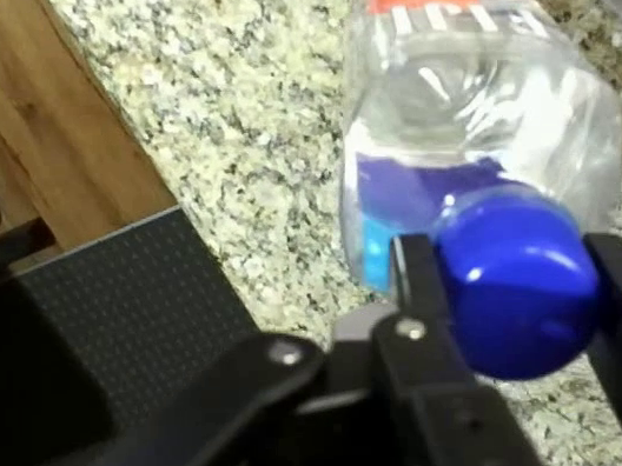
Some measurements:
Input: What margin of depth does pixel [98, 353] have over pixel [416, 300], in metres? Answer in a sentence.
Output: The depth gap between pixel [416, 300] and the farther pixel [98, 353] is 1.52m.
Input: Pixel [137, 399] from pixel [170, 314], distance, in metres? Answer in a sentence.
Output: A straight line from pixel [137, 399] to pixel [170, 314] would be 0.22m long.
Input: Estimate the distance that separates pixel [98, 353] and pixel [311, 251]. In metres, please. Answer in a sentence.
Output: Pixel [98, 353] and pixel [311, 251] sit about 1.26m from each other.
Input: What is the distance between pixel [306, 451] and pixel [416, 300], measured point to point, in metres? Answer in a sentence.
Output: As the crow flies, pixel [306, 451] to pixel [416, 300] is 0.03m.
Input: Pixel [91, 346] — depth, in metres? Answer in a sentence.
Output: The distance from the camera to pixel [91, 346] is 1.66m.
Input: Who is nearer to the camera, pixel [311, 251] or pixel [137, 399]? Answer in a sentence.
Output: Checking pixel [311, 251] against pixel [137, 399], the one with less depth is pixel [311, 251].
